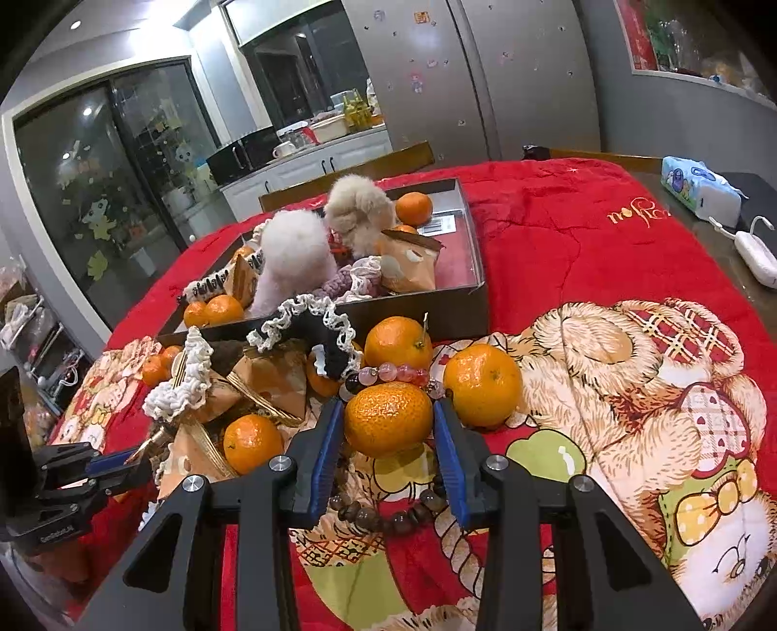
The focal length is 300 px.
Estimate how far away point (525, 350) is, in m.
0.162
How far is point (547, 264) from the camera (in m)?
0.212
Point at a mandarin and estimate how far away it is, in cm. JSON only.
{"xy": [389, 418], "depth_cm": 10.9}
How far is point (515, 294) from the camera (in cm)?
19.9
